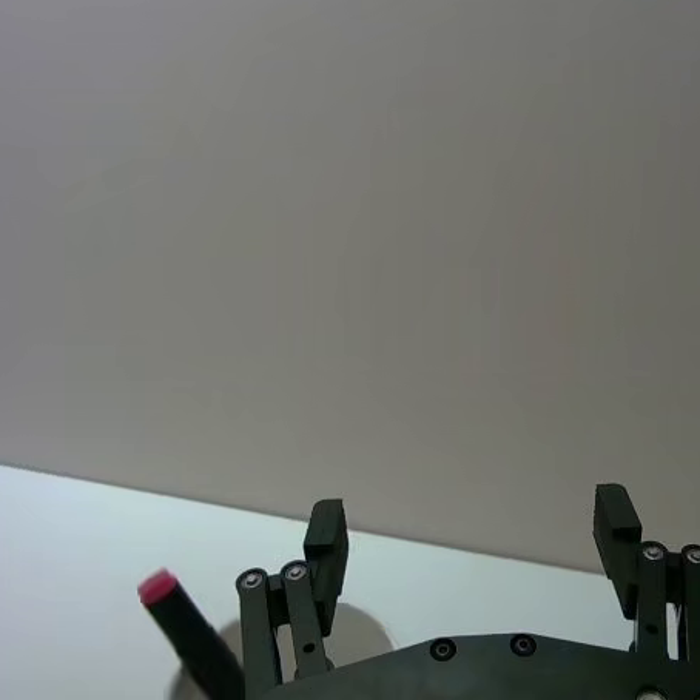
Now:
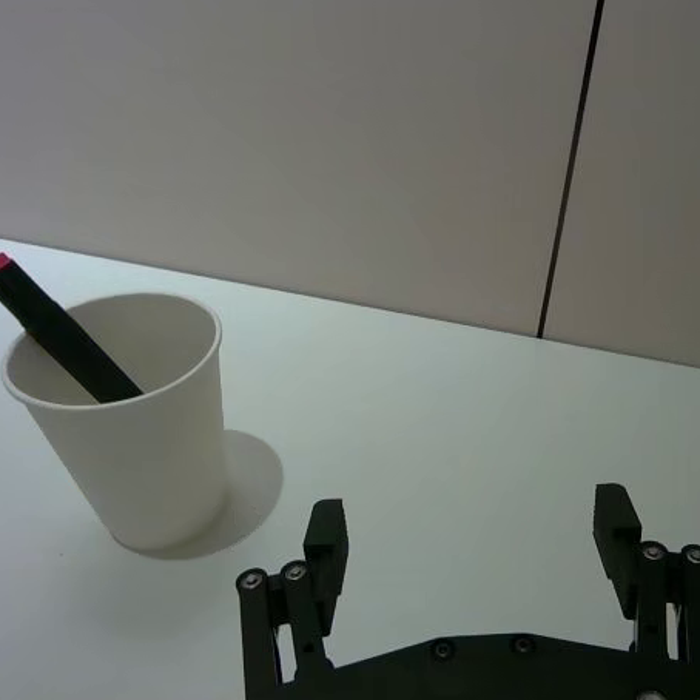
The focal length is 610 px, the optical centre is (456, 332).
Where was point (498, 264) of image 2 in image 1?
[657, 515]
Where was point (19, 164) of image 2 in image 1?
[152, 416]
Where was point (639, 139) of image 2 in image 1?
out of view
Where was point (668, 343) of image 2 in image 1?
out of view
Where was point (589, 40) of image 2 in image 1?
out of view
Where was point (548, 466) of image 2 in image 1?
out of view
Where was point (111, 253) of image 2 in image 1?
[229, 502]
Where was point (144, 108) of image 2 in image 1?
[281, 364]
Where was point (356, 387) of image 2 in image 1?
hidden
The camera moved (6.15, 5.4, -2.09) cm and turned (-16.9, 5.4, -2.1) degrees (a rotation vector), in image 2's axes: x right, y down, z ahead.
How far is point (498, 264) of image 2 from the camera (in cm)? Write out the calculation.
Match in image 1: (657, 515)
Lens distortion: small
Without the rotation = (657, 515) rotated by (16.9, -5.4, 2.1) degrees = (584, 333)
Parallax in x = 584 - 498 = 86 px
Pixels from centre = 584 - 456 = 128 px
Depth = (focal length * move right - pixels from centre * move ahead) / parallax = (610 * 6.15 - 128 * (-2.09)) / 86 = (3751.5 - (-267.52)) / 86 = 4019.02 / 86 = 46.7 cm
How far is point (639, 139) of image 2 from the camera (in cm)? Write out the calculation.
Match in image 1: out of view, so can't triangulate
Depth ~ 38.6 cm
